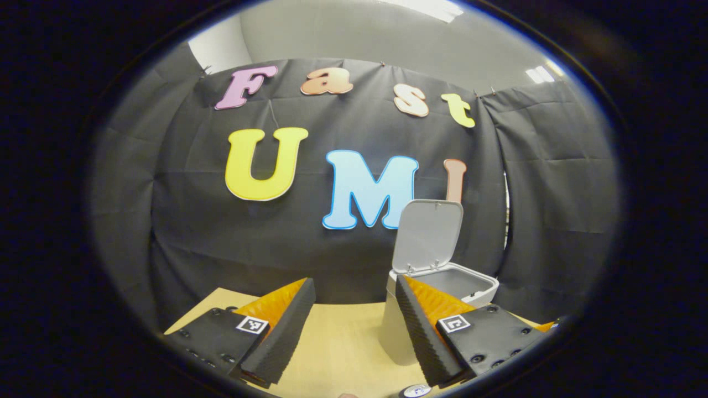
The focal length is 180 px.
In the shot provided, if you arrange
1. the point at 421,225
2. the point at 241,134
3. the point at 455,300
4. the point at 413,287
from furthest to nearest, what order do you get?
the point at 241,134
the point at 421,225
the point at 413,287
the point at 455,300

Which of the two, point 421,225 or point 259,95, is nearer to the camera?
point 421,225

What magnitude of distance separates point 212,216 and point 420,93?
1080mm

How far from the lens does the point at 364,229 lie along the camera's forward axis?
2.099ft

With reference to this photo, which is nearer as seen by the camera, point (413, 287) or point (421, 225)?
point (413, 287)

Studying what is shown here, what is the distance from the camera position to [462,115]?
63.5 cm

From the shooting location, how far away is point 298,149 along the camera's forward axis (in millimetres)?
595

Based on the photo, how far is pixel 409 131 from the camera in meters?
0.626

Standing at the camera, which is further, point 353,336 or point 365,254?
point 365,254

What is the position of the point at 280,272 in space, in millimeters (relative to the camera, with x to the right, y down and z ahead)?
(-263, 289, 581)

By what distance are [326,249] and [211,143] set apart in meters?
0.681

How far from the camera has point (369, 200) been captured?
0.620m

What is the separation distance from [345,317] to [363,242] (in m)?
0.335

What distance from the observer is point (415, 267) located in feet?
1.327

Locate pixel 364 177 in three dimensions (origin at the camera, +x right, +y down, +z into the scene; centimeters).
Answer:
(4.7, -11.0, 61.6)

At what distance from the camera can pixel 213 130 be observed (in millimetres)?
512

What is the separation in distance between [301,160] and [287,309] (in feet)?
1.932

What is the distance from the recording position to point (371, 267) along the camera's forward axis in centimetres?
64.7

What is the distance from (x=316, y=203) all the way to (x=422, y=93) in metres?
0.770

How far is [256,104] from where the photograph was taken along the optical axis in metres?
0.555

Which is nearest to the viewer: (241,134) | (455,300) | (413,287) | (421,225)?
(455,300)

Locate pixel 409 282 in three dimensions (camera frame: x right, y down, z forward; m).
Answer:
(0.048, 0.073, 0.127)

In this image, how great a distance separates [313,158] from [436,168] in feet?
1.548
